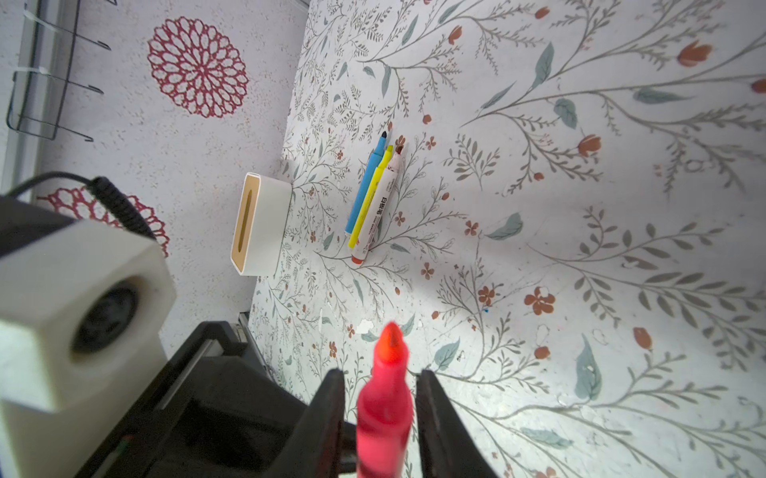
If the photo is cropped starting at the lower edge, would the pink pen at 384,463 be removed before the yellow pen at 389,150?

yes

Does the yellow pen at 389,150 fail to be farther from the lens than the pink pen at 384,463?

no

